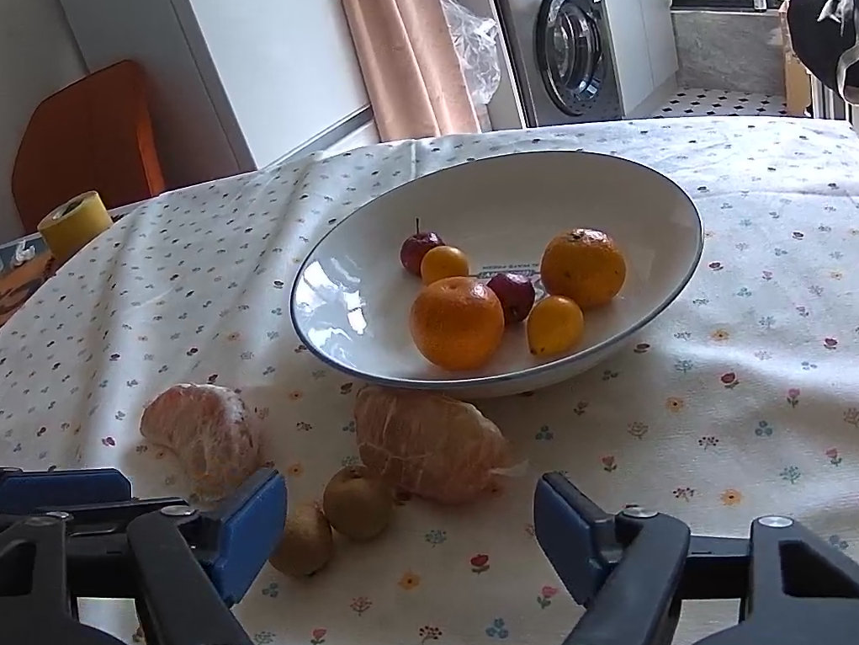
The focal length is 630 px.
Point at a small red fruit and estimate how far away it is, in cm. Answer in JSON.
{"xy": [514, 290], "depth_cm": 29.0}
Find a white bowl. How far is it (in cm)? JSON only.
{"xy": [500, 210], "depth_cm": 37.7}
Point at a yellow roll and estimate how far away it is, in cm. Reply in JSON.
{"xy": [84, 217], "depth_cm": 61.1}
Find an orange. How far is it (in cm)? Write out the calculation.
Pixel: (458, 324)
Edge pixels: (410, 323), (504, 323)
Apparent span = 504 - 410 = 94 px
True span ~ 4.2 cm
Depth = focal length * true span / apparent span = 630 * 4.2 / 94 = 28.1 cm
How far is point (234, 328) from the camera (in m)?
0.377
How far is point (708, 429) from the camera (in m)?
0.224
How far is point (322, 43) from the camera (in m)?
1.181
